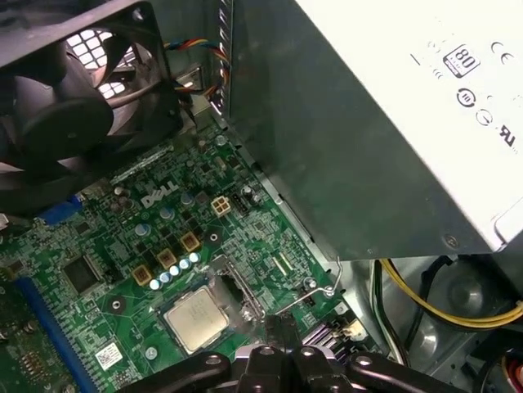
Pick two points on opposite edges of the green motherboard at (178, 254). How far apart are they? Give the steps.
Physical size: about 16.0 cm
Edges: (66, 338), (265, 190)
Size in pixels = sqrt((265 - 66)^2 + (338 - 190)^2) = 248 px
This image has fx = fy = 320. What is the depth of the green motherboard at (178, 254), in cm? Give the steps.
Depth = focal length * physical size / size in pixels = 320 * 16.0 / 248 = 20.6 cm
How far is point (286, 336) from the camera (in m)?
0.130
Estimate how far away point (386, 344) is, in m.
0.225
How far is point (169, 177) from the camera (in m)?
0.229
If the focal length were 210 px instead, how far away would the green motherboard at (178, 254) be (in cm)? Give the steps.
Depth = focal length * physical size / size in pixels = 210 * 16.0 / 248 = 13.5 cm
